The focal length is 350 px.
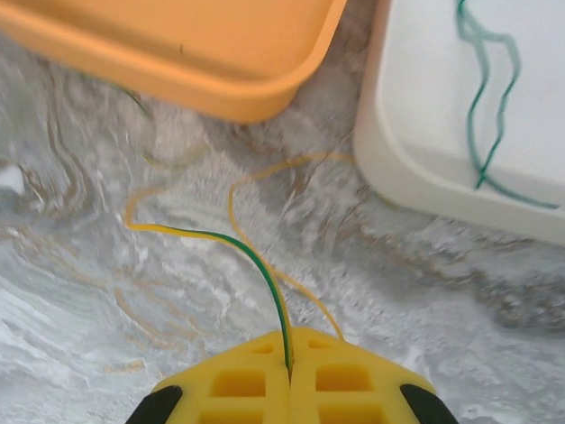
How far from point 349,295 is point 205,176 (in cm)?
13.3

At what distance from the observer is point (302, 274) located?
0.809ft

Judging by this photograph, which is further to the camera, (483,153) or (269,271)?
(483,153)

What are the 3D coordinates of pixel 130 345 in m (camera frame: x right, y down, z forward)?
(-0.097, 0.086, 0.224)

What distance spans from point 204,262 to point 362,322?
0.385ft

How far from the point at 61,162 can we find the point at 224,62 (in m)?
0.139

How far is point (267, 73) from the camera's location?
272mm

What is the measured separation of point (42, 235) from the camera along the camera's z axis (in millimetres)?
233

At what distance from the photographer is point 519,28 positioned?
1.022 feet

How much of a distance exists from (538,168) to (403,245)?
137 mm

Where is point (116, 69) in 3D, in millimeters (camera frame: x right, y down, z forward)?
(-100, -86, 212)

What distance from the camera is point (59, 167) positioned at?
244 mm

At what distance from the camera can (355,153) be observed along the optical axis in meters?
0.255

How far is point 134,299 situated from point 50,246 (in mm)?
67

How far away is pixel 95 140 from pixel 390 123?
0.724 feet

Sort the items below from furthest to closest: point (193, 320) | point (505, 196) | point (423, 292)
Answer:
point (505, 196) → point (423, 292) → point (193, 320)

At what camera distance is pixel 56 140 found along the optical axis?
0.248 metres

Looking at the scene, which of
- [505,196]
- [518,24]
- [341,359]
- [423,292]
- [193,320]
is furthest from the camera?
[518,24]

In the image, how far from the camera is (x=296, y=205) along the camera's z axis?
0.257 m

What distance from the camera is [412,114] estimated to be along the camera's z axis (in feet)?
0.914

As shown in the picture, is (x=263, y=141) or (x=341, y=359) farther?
(x=263, y=141)

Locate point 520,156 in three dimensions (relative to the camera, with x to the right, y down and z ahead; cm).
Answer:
(19.4, -4.5, 28.3)

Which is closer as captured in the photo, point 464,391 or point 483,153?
point 464,391
